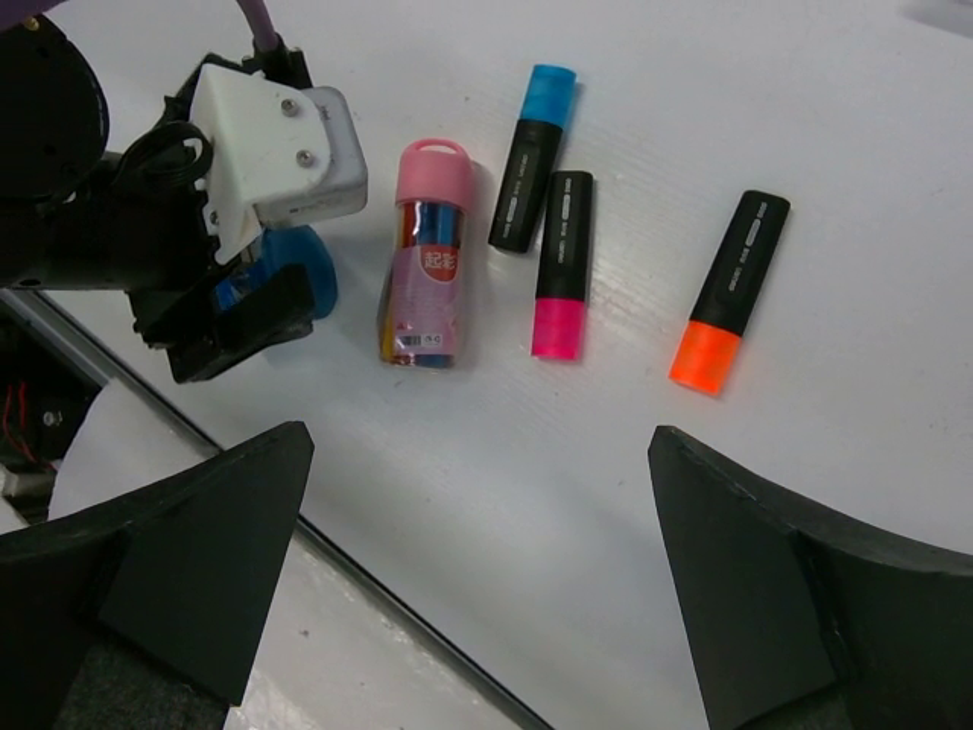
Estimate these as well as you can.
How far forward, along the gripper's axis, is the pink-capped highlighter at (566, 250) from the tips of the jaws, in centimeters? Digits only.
17.5

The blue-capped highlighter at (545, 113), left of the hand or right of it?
right

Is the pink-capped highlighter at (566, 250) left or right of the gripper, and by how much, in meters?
right: 0.041

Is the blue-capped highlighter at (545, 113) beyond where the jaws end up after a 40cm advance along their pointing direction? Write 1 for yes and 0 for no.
0

